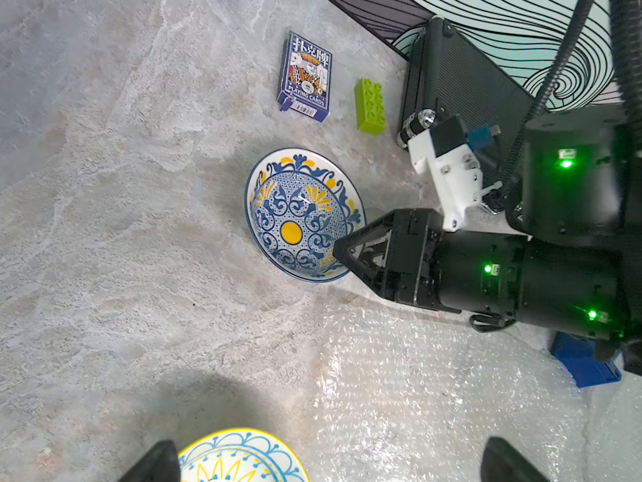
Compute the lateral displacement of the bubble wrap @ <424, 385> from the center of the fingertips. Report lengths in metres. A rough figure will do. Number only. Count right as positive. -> 0.10
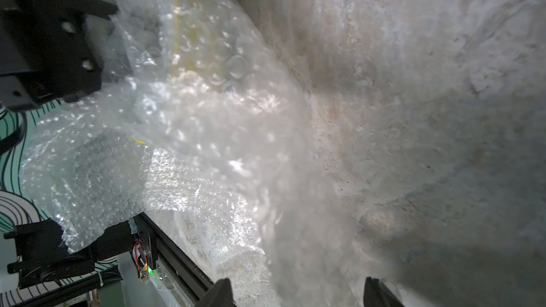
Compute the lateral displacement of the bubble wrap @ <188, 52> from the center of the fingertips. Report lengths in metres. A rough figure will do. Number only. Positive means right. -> -0.05
